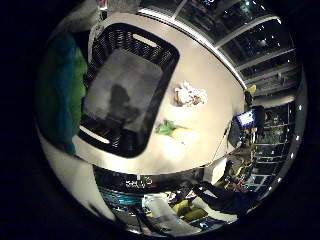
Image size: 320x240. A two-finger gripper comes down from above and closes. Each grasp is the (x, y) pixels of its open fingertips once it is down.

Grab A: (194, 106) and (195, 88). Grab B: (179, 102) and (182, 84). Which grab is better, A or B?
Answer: A

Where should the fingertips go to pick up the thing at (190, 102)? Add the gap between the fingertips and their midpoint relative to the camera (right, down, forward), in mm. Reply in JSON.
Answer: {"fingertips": [[194, 107], [195, 87]], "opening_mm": 87, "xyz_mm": [109, -14, 319]}

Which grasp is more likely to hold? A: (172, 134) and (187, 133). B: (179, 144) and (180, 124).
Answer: B

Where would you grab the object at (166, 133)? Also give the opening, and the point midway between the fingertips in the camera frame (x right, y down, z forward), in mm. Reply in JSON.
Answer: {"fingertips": [[177, 142], [183, 125]], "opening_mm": 82, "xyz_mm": [46, 150, 315]}

